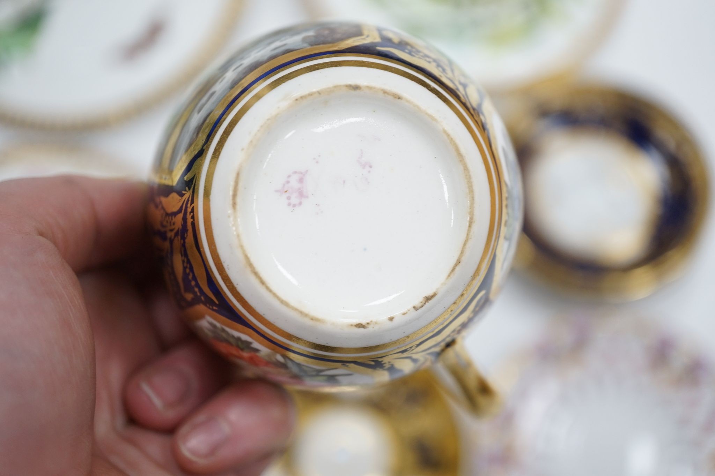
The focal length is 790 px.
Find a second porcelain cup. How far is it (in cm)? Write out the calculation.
Pixel: (338, 208)
Edge pixels: (224, 66), (487, 394)
Apparent size = sqrt((487 - 224)^2 + (394 - 66)^2) = 420 px
Actual size: about 9.1 cm
Depth = focal length * actual size / apparent size = 790 * 9.1 / 420 = 17.1 cm
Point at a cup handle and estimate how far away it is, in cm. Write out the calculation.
Pixel: (466, 381)
Edge pixels: (443, 350), (491, 414)
Apparent size = sqrt((491 - 443)^2 + (414 - 350)^2) = 80 px
Actual size: about 2.1 cm
Depth = focal length * actual size / apparent size = 790 * 2.1 / 80 = 20.7 cm
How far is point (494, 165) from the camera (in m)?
0.177
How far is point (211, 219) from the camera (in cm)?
16.9
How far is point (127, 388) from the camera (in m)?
0.254
